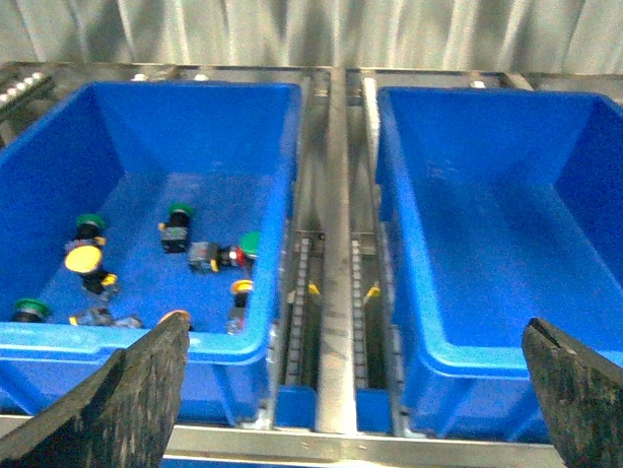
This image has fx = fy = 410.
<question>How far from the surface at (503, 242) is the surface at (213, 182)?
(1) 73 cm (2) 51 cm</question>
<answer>(2) 51 cm</answer>
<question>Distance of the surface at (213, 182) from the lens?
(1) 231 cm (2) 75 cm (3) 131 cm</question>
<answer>(2) 75 cm</answer>
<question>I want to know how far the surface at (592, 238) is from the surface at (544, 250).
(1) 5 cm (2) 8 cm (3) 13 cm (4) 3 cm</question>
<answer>(2) 8 cm</answer>
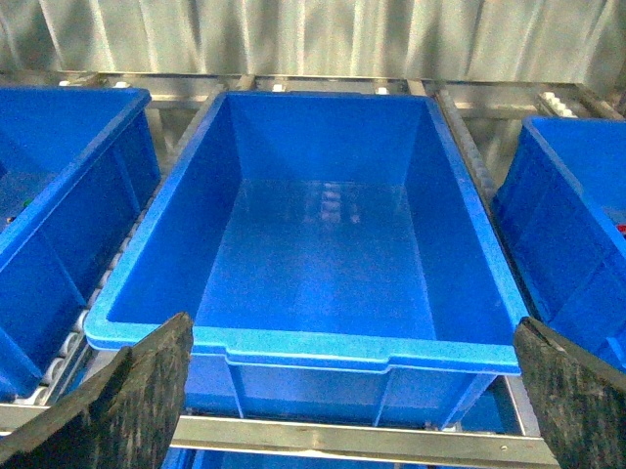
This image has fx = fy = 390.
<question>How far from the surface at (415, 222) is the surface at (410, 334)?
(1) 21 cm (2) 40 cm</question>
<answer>(1) 21 cm</answer>
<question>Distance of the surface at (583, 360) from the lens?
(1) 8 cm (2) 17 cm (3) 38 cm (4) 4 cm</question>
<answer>(1) 8 cm</answer>
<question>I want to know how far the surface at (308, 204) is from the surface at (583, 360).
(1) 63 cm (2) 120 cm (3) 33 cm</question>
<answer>(1) 63 cm</answer>
